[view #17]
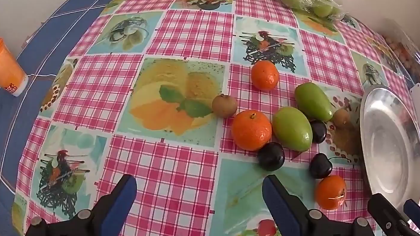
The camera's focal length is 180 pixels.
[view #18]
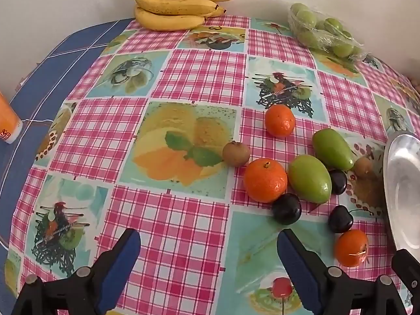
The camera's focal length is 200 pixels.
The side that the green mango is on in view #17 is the right.
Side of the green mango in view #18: right.
